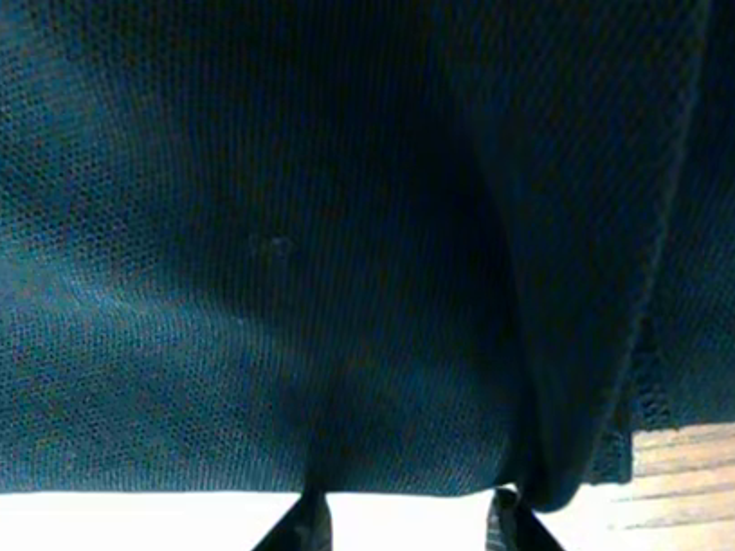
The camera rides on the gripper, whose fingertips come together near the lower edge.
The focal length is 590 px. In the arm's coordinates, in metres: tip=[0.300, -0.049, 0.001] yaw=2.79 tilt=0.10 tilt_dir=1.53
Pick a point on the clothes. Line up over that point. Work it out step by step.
Clothes: pixel (200, 234)
Going straight down, the gripper lands at: (408, 485)
Error right in the image: about -0.029 m
Error up in the image: about 0.048 m
Image right, in the arm's axes = (cos(yaw), sin(yaw)) = (cos(2.79), sin(2.79)) = (-0.939, 0.344)
Image up, in the arm's axes = (-sin(yaw), cos(yaw)) = (-0.344, -0.939)
Move = error right * image right + error up * image up = -0.029 * (-0.939, 0.344) + 0.048 * (-0.344, -0.939) = (0.011, -0.055) m
New position = tip + move = (0.300, -0.049) + (0.011, -0.055) = (0.311, -0.104) m
Length of the move = sqrt(0.011^2 + (-0.055)^2) = 0.056 m
Lined up to begin with (within 0.02 m)? 0.056 >= 0.02, so no
